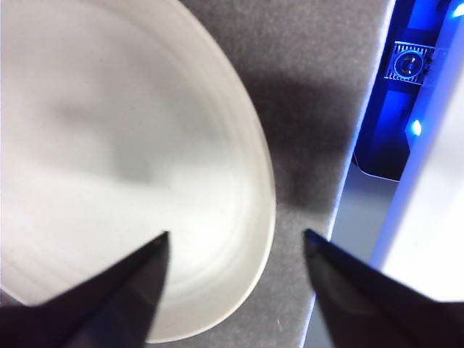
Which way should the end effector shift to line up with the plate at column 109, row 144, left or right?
left
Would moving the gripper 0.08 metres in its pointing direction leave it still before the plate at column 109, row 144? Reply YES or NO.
NO
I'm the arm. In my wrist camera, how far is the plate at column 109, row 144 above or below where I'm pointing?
0.028 metres up
